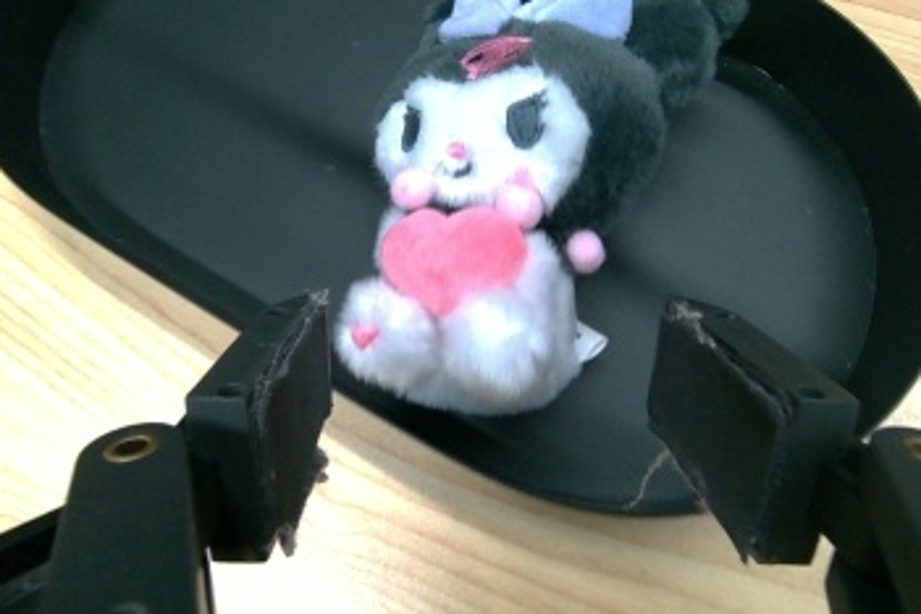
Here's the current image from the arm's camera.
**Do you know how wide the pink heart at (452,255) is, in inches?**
It measures about 0.8 inches.

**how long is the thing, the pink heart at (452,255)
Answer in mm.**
Estimated 29 millimetres.

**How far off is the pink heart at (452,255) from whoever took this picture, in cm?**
Around 12.1 centimetres.

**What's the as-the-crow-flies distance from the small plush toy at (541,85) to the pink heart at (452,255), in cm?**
About 4.4 centimetres apart.

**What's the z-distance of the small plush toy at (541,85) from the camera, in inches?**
Depth: 5.0 inches.

